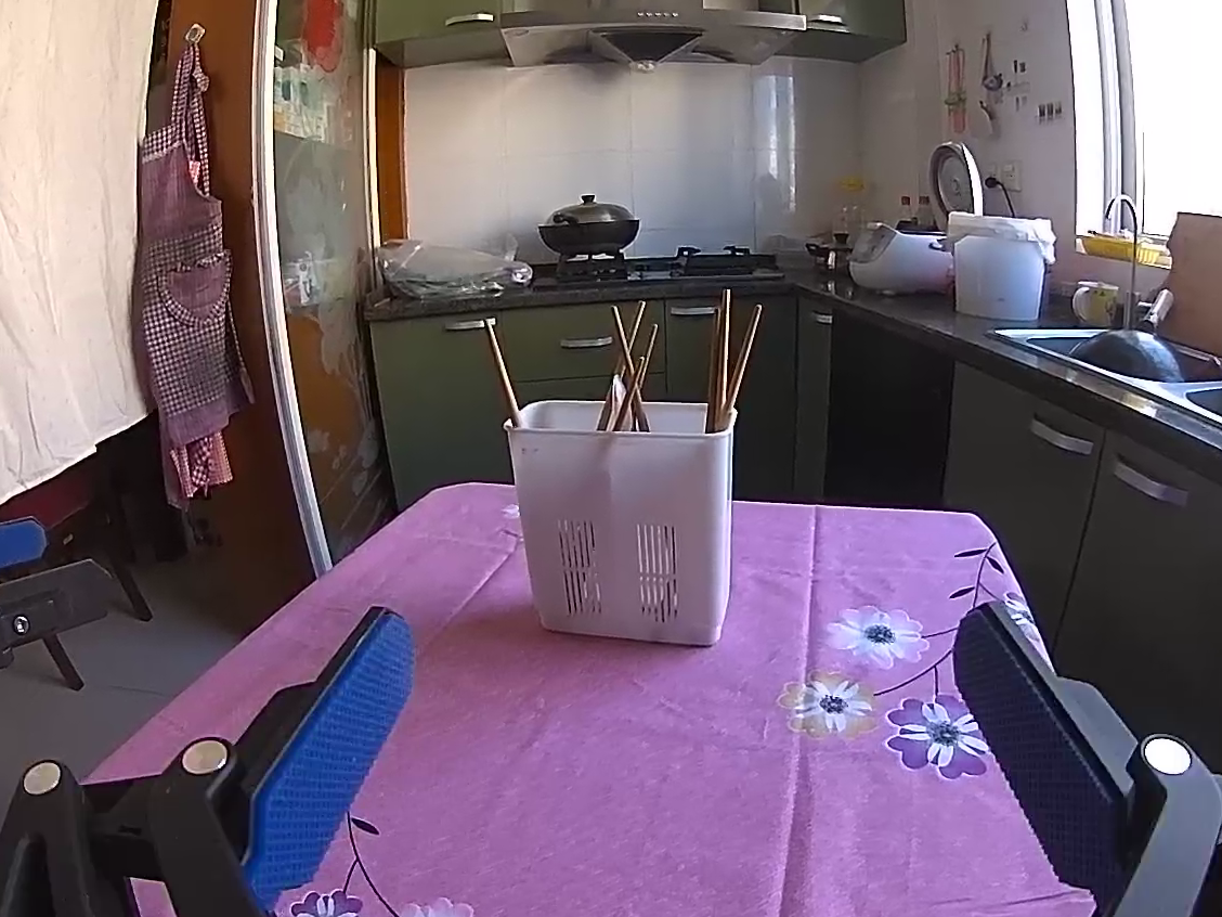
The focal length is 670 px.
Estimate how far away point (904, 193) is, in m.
2.070
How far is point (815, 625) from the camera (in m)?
0.461
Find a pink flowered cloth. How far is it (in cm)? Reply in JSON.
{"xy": [661, 802], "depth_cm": 31.2}
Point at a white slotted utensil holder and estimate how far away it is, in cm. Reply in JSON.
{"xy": [622, 519], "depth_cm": 41.6}
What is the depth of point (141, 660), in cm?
133.9
